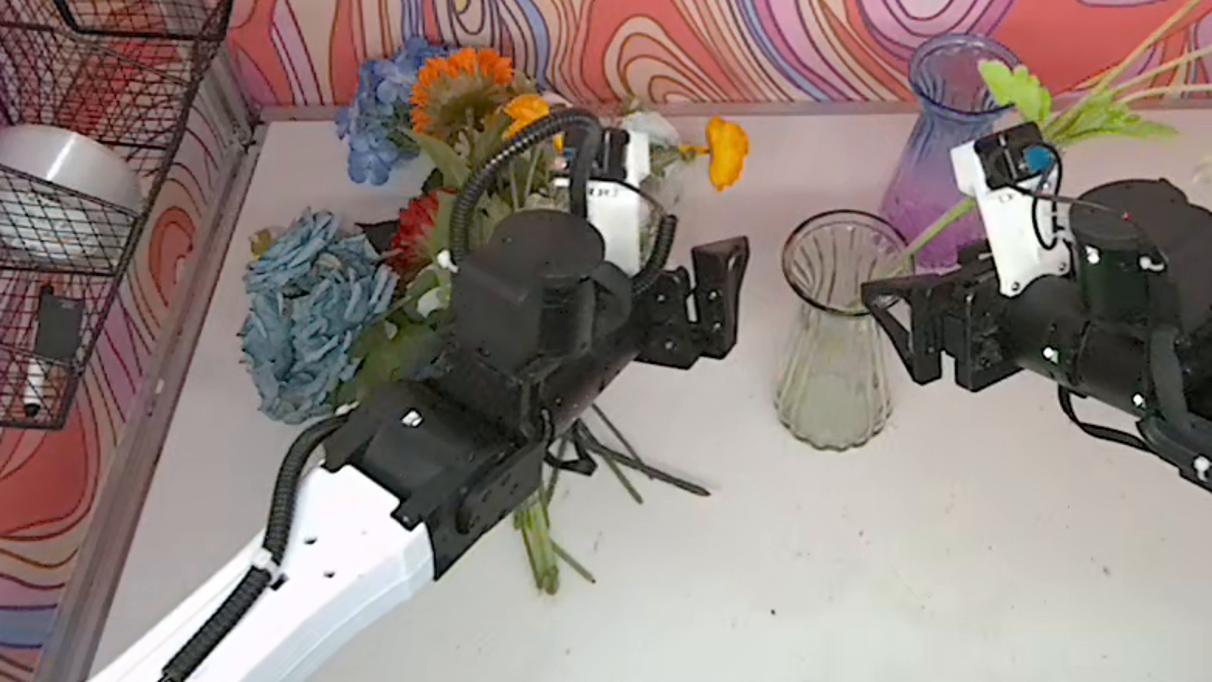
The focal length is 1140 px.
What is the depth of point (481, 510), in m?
0.537
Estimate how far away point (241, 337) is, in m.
0.894
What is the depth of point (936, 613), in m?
0.887
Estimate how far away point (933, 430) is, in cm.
98.1
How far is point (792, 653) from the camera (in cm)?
86.0
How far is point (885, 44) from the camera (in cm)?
123.4
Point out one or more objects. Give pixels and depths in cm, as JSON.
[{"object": "dusty blue rose bunch", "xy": [313, 296], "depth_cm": 90.9}, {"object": "orange gerbera flower stem", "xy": [450, 90], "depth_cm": 99.5}, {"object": "silver tape roll", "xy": [41, 192], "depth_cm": 70.8}, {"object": "blue hydrangea flower stem", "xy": [374, 123], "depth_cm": 112.6}]
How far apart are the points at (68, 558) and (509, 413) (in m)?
0.625
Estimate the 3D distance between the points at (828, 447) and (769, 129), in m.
0.436
